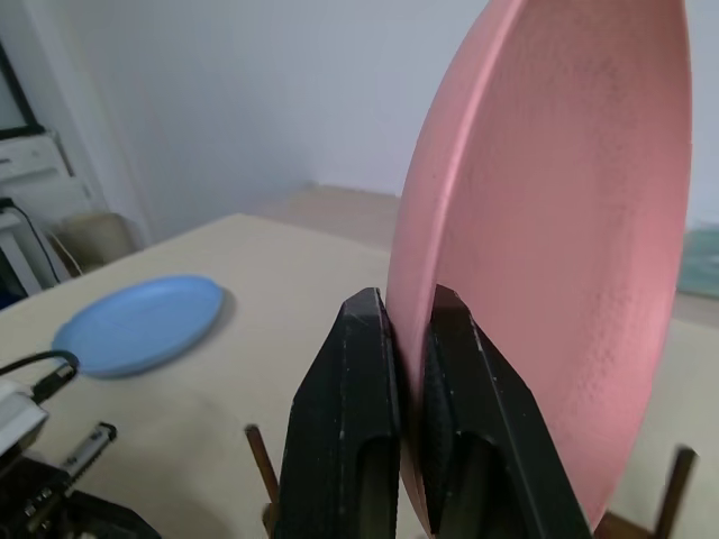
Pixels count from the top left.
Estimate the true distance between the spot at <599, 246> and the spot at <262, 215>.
It's about 0.743 meters.

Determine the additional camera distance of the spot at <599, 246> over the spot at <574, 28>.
It's 0.058 meters deeper.

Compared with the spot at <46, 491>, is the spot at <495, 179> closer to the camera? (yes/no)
Yes

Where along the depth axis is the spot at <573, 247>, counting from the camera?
0.164 meters or so.

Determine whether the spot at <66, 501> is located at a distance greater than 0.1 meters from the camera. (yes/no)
Yes

